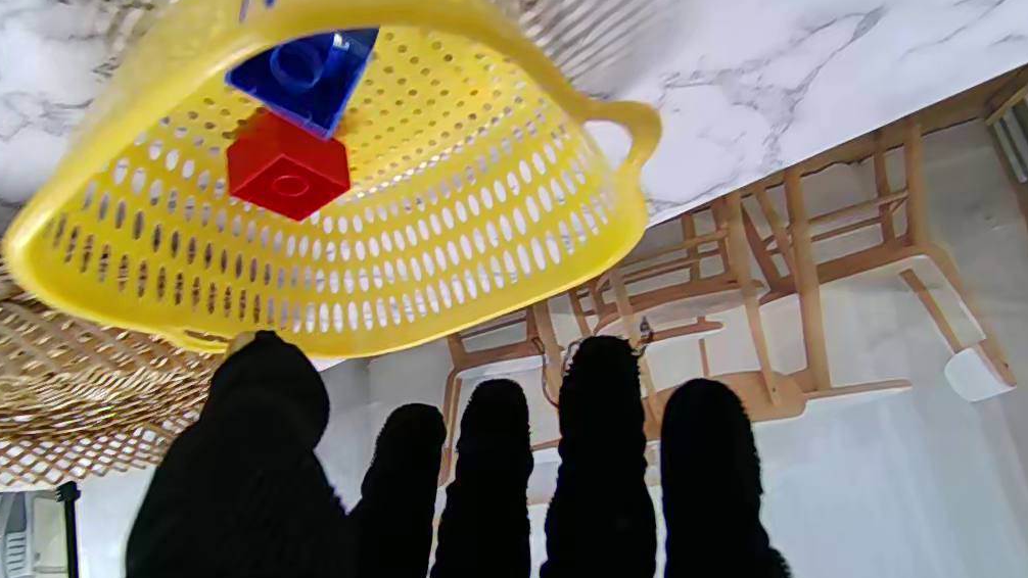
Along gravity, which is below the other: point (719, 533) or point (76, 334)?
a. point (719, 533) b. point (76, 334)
b
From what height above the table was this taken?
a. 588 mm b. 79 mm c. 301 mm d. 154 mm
d
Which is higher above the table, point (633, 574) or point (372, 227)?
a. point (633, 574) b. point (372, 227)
a
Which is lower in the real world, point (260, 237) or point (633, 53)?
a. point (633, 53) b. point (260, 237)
a
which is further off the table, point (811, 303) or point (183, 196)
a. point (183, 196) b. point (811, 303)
a
